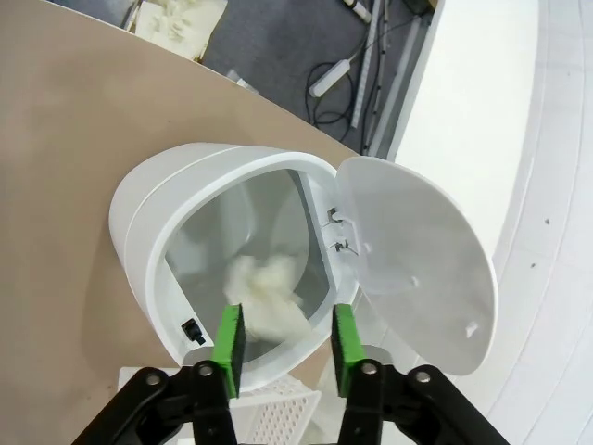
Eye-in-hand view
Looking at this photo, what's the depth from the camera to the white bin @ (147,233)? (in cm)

I'd estimate 14.2 cm.

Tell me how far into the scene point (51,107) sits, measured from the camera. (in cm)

It's about 18.4 cm away.

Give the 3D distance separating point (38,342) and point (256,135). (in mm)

It's about 270 mm.

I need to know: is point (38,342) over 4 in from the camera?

yep

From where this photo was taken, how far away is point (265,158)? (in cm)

15.4 cm from the camera.

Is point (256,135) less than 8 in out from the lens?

nope

